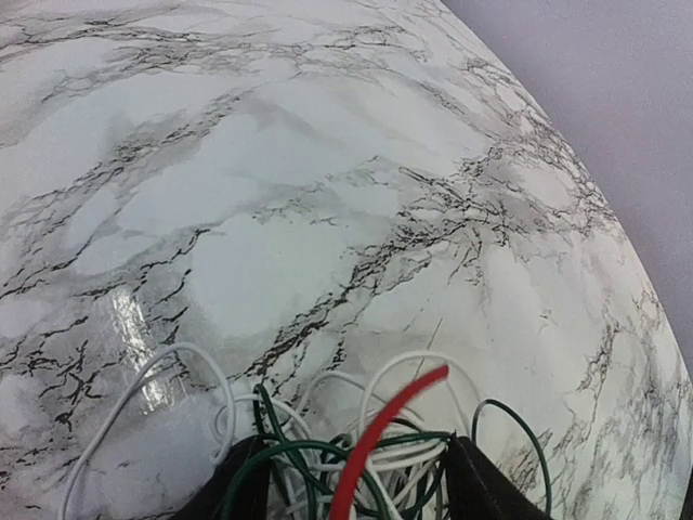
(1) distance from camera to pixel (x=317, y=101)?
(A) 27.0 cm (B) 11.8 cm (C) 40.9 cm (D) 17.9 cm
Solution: (D) 17.9 cm
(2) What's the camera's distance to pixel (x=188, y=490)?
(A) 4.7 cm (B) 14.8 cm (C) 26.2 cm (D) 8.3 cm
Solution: (D) 8.3 cm
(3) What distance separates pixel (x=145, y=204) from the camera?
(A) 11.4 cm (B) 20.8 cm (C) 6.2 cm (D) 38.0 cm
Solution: (A) 11.4 cm
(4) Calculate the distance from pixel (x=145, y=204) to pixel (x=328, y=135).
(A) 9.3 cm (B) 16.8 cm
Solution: (A) 9.3 cm
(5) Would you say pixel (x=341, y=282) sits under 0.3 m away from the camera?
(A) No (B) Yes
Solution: (B) Yes
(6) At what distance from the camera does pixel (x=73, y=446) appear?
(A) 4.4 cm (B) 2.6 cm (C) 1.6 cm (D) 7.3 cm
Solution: (D) 7.3 cm
